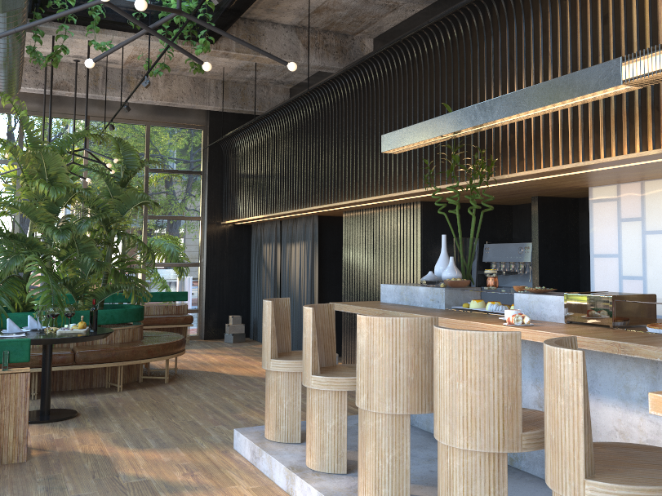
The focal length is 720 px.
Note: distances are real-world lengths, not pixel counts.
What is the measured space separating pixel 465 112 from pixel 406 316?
57.2 inches

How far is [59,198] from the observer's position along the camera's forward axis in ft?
28.4

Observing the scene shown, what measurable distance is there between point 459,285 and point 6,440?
331cm

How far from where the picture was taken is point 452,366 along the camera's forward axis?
3.02 metres

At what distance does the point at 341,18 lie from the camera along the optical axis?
904 cm

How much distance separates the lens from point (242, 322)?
43.4ft

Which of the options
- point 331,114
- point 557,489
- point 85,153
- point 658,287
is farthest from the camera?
point 85,153

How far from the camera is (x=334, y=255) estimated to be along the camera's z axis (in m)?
10.6

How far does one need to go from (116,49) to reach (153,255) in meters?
5.04

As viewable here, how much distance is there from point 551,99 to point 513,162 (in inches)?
53.1

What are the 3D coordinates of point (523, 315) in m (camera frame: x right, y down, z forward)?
(1.05, 0.37, 3.90)

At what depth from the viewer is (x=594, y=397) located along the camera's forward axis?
3778 millimetres

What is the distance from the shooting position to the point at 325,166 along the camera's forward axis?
29.0ft

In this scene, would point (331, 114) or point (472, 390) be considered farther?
point (331, 114)

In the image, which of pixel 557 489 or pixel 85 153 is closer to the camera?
pixel 557 489

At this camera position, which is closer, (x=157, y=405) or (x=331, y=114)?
(x=157, y=405)

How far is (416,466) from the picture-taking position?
14.8 feet

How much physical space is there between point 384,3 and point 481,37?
296 centimetres

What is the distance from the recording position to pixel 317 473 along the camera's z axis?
441 centimetres

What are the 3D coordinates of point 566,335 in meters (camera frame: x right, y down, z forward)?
(1.12, 0.42, 3.41)

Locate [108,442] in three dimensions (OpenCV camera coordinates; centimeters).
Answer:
(-169, 149, 588)

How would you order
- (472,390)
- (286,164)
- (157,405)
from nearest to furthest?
(472,390) < (157,405) < (286,164)

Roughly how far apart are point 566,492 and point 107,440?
4449 millimetres
